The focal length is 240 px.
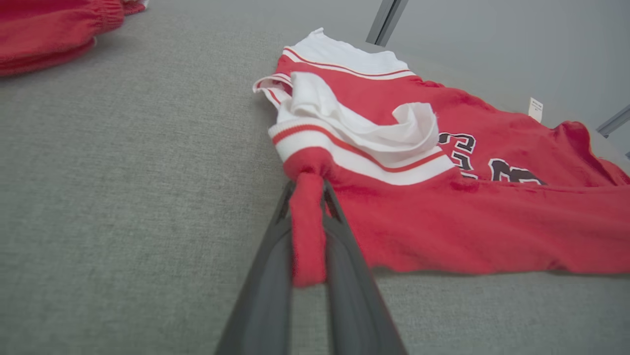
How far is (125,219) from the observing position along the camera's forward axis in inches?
4.92

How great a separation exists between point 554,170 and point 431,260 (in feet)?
0.706

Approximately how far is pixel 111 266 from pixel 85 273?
0.035ft

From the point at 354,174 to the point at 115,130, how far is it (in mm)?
155

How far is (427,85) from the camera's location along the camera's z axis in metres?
0.290

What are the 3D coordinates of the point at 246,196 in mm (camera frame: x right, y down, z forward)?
(-41, 15, 149)

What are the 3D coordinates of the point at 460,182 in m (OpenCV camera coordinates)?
(0.111, 0.008, 0.180)

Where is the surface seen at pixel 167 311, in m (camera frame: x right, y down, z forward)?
(-0.068, 0.065, 0.109)

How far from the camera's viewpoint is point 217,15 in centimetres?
30.2

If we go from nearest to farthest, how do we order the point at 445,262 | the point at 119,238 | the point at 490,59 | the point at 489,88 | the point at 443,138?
1. the point at 119,238
2. the point at 445,262
3. the point at 443,138
4. the point at 489,88
5. the point at 490,59

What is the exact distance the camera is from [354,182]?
0.134 meters

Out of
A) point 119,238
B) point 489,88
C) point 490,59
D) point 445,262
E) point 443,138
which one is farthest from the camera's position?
point 490,59

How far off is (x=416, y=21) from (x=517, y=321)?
2.326 ft

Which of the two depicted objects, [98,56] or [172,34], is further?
[172,34]

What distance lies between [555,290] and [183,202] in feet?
0.881

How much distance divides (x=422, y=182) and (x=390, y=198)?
0.029 meters

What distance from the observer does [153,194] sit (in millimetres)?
136

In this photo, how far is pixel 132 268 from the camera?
4.50 inches

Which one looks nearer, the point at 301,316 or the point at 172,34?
the point at 301,316

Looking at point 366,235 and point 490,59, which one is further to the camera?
point 490,59

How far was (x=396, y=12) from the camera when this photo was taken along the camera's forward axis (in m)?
0.618

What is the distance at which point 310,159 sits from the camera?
0.307ft

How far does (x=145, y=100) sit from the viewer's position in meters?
0.173
